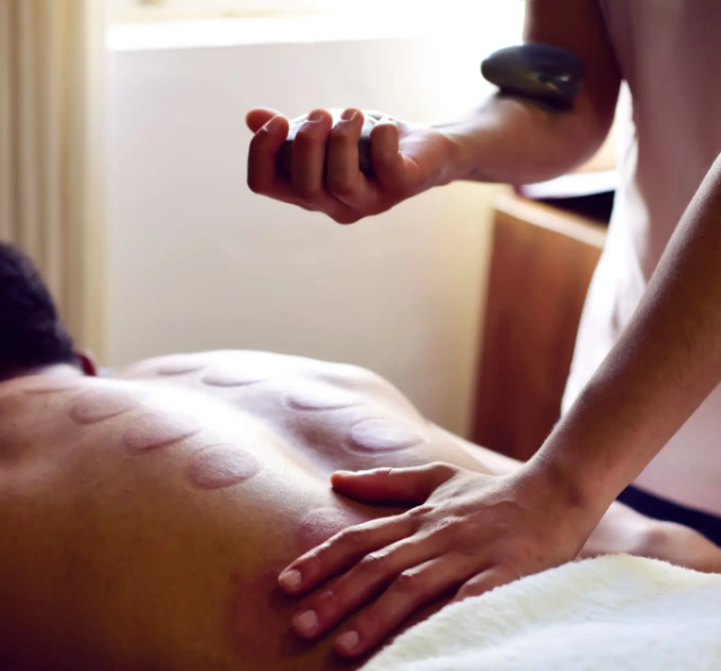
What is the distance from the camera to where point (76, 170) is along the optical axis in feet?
5.33

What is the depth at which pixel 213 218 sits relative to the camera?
1909 mm

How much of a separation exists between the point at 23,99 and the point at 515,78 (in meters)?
0.90

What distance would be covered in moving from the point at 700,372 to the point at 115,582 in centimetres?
54

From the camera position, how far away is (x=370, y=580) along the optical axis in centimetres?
70

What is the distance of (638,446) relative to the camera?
721 millimetres

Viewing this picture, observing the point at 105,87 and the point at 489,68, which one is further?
the point at 105,87

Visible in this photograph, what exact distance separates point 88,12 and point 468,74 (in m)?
0.95

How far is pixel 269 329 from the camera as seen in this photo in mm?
2082

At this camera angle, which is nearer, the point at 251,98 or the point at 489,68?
the point at 489,68

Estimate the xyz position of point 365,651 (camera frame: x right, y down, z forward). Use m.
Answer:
(0.00, 0.24, 0.68)

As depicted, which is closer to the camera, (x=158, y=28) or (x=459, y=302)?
(x=158, y=28)

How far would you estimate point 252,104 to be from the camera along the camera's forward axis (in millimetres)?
1879

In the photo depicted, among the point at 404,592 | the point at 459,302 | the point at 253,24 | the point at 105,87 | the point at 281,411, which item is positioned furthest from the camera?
the point at 459,302

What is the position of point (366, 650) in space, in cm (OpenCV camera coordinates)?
(0, 24, 68)

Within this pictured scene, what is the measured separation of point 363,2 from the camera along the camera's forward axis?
209cm

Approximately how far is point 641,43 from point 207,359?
26.8 inches

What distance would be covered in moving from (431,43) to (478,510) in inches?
62.3

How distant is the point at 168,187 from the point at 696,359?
136 cm

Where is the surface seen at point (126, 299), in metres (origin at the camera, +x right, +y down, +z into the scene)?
(-0.50, -0.08, 1.89)

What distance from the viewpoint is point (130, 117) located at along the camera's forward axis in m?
1.77

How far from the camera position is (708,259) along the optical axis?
0.70m

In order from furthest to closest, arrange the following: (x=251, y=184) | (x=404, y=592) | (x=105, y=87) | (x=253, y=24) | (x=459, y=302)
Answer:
(x=459, y=302) > (x=253, y=24) > (x=105, y=87) > (x=251, y=184) > (x=404, y=592)
